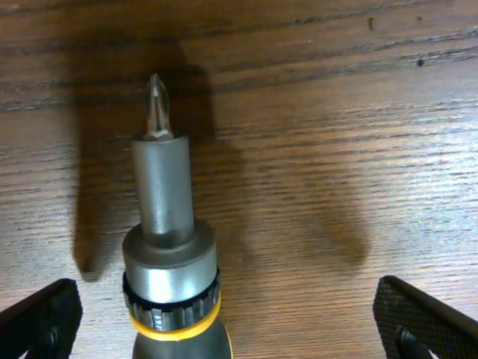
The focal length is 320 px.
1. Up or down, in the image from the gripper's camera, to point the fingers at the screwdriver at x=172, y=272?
up
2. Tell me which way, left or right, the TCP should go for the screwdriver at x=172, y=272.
left
